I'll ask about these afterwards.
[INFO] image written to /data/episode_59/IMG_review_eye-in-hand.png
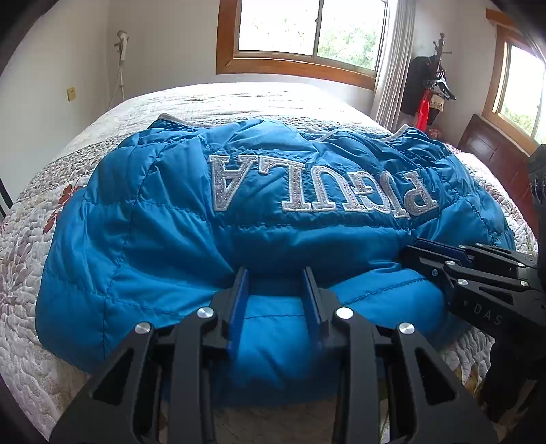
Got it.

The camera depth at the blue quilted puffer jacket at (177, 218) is 4.6 in.
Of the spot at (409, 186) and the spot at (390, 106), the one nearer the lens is the spot at (409, 186).
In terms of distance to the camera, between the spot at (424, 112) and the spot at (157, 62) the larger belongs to the spot at (424, 112).
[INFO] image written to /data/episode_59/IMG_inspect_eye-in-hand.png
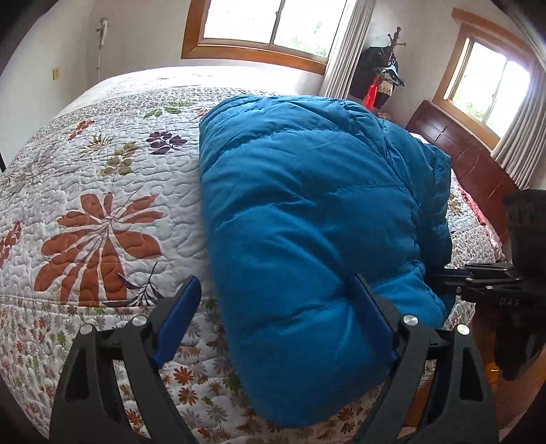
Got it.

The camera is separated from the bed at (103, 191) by 7.7 in.
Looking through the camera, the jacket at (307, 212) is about 4.8 in away.
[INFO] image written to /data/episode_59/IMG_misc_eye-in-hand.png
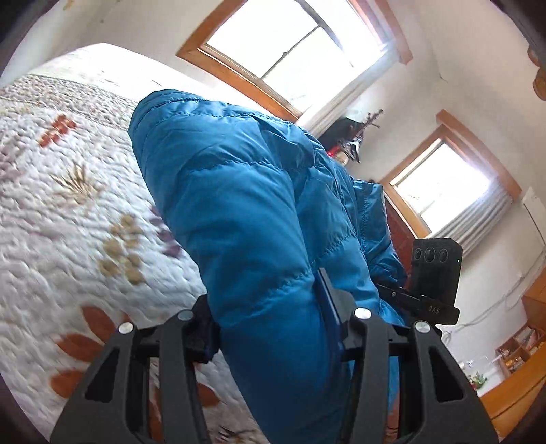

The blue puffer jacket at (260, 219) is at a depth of 3.6 in.
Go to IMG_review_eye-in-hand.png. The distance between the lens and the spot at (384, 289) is 4.1 in.
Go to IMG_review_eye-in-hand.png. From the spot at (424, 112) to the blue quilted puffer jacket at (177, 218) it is 92.5 in.
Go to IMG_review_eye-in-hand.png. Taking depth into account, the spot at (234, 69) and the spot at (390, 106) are 57.1 in apart.
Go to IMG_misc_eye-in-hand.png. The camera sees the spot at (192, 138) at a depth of 3.9 in.
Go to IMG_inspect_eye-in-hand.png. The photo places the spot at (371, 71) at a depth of 65.8 in.
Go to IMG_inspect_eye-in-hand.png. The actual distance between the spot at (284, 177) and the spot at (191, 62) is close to 78.3 in.
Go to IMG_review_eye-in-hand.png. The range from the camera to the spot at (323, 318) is 3.0 in.
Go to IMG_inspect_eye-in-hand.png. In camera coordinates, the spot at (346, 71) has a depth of 65.4 in.
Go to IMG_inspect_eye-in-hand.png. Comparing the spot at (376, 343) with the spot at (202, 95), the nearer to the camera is the spot at (376, 343).
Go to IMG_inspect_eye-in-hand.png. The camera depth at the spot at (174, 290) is 5.8 in.
